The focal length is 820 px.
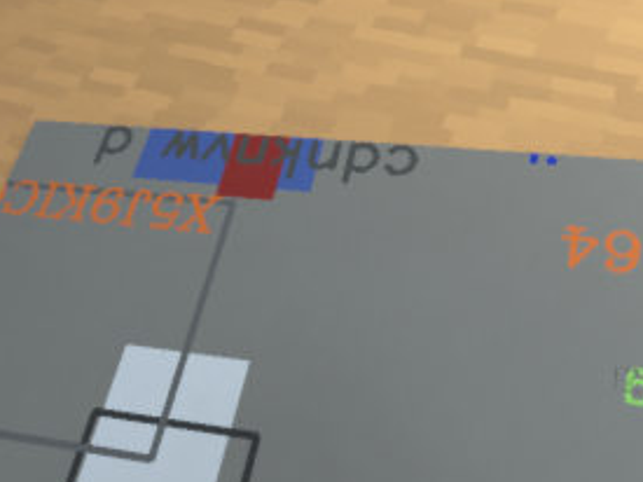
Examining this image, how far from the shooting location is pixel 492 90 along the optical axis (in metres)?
0.396

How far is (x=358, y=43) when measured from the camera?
43.0 centimetres

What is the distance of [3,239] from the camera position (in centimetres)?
40.9

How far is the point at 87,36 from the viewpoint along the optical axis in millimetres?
474

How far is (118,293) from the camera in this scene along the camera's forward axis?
1.243 feet

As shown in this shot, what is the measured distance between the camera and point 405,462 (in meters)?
0.312

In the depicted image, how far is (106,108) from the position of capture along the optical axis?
1.451 feet

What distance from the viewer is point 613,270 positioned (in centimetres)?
33.3
